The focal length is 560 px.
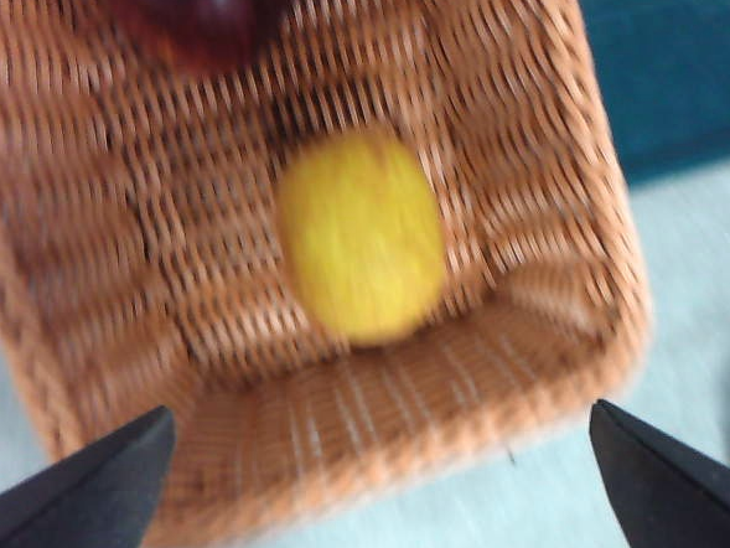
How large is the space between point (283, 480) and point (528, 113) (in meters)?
0.15

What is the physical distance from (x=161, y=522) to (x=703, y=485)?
0.15 meters

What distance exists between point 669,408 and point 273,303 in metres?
0.19

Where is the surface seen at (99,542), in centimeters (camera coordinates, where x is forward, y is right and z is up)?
(9.7, -4.5, -4.6)

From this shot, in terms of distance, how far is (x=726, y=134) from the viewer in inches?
9.76

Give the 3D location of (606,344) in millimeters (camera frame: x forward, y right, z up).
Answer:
(186, 81, -23)

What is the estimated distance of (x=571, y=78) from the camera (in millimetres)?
177

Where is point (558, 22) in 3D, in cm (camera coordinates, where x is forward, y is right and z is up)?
(17.6, 6.0, 7.9)

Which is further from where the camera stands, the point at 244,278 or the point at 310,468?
the point at 244,278

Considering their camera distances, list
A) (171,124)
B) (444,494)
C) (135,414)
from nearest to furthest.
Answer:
(135,414), (171,124), (444,494)

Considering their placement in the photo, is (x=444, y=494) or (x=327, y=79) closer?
(x=327, y=79)

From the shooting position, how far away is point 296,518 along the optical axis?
177mm

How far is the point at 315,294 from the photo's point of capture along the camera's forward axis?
181 mm

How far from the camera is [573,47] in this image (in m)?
0.18

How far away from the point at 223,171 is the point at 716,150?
214 millimetres

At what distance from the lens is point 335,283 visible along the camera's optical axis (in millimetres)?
180

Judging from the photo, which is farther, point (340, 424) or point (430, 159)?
point (430, 159)

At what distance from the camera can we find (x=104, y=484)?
9.7 cm

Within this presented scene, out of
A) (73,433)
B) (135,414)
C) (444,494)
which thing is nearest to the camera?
(73,433)

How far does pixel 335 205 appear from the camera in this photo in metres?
0.18

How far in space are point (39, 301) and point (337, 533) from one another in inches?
6.03

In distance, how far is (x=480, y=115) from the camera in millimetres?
214

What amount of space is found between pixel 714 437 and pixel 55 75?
313 millimetres
